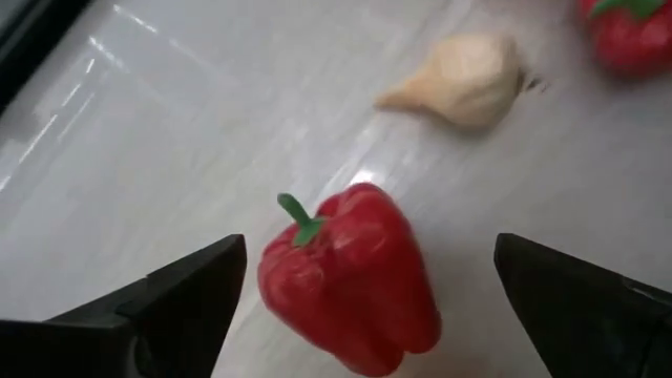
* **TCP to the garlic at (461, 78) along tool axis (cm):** 6.6
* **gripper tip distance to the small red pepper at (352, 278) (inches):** 0.6
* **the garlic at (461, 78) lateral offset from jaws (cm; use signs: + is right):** +4.5
